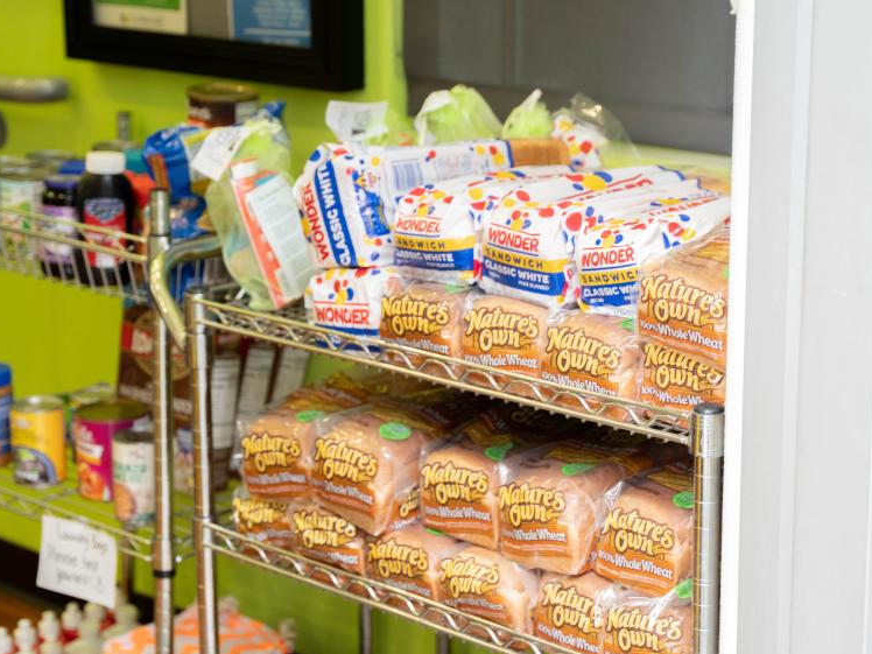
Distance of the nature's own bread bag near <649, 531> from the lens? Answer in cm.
The nature's own bread bag near <649, 531> sits about 204.6 centimeters away.

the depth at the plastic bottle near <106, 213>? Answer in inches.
102.2 inches, roughly.

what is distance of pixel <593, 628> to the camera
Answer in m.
2.081 meters or so.

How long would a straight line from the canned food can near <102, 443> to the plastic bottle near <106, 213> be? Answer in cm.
It comes to 30.0 centimeters.

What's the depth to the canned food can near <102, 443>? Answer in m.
2.714 meters or so.

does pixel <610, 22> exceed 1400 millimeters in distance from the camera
yes

